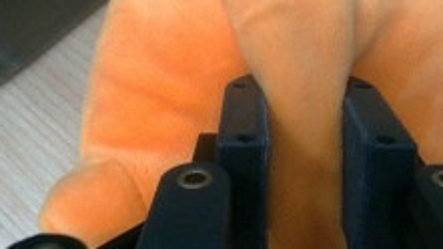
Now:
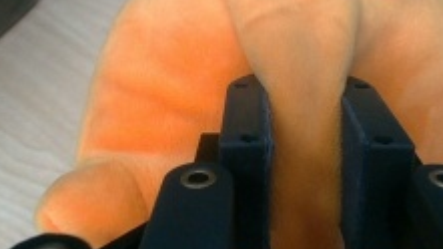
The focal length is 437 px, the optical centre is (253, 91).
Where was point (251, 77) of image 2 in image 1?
moved
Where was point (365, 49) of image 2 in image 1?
moved
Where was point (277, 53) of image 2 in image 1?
moved
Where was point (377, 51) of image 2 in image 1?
moved
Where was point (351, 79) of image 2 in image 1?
moved
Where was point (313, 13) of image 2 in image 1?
moved
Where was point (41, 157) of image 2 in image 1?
hidden
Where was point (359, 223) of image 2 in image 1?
on the gripper
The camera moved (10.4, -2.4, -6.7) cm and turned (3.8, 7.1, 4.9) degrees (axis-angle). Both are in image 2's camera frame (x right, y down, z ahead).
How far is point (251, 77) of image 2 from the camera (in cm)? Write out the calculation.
Same point in image 1: it moved, so can't triangulate
Estimated depth ~ 11.6 cm
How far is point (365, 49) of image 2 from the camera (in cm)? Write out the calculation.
Same point in image 1: it moved, so can't triangulate
Estimated depth ~ 12.7 cm
